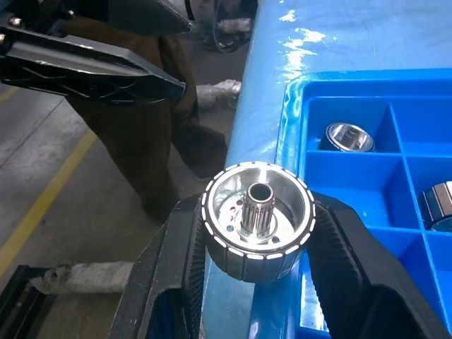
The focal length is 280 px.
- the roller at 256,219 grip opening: 3.3 cm
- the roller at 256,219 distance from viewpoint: 8.3 cm
